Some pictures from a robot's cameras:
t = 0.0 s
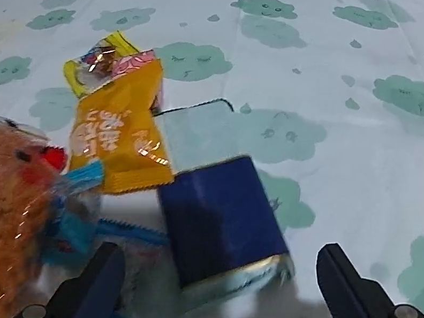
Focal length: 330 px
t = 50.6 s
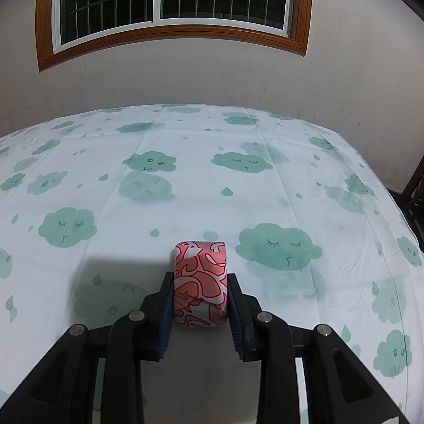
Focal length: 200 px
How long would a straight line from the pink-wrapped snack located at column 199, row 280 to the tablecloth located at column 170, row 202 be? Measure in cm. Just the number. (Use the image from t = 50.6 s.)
9.4

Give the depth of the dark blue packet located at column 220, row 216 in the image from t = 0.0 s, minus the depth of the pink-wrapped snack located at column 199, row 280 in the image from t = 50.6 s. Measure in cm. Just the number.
5.7

